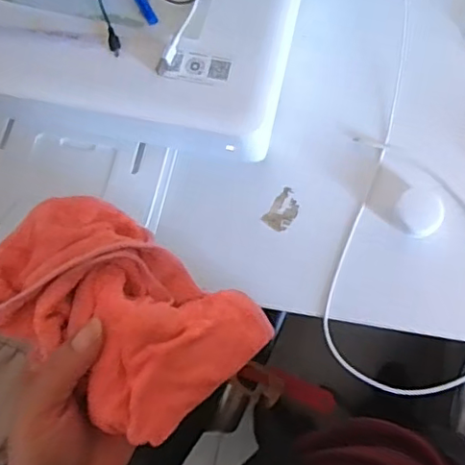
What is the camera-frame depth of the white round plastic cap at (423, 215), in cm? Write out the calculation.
Edge pixels: (420, 185), (420, 238)
True size across the line of sight ≈ 5.6 cm
Size in the image = 238 - 185 = 53 px
Focal length ≈ 560 px
Depth = focal length · true size / size in the image = 560 · 5.6 / 53 = 59.2 cm
